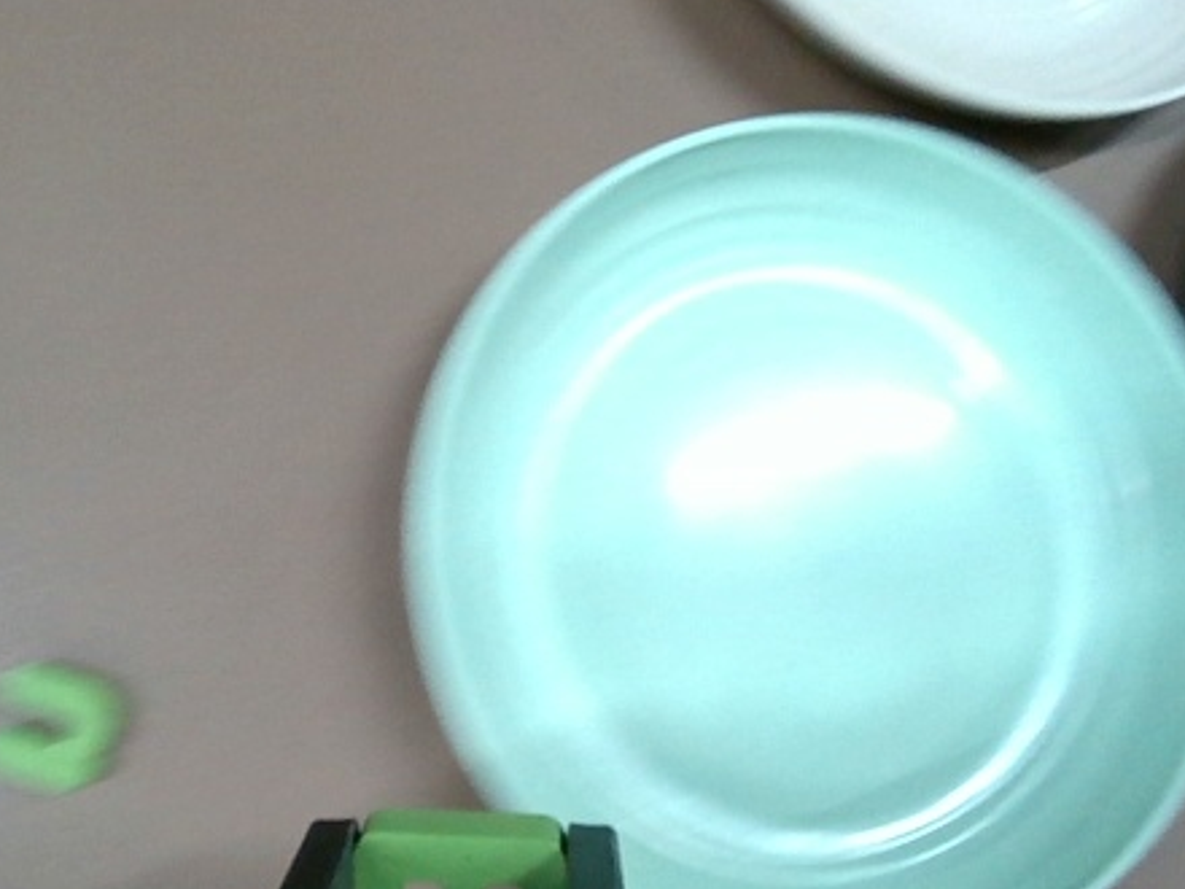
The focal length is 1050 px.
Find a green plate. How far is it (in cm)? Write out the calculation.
Location: (572, 348)
Edges: (494, 275), (1175, 812)
Size in the image = √((1175 - 494)² + (812 - 275)²) = 867 px
Physical size ≈ 20.4 cm
Depth = focal length × physical size / size in the image = 1050 × 20.4 / 867 = 24.7 cm
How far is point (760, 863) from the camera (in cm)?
24.2
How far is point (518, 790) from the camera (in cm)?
23.2
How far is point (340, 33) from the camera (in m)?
0.262
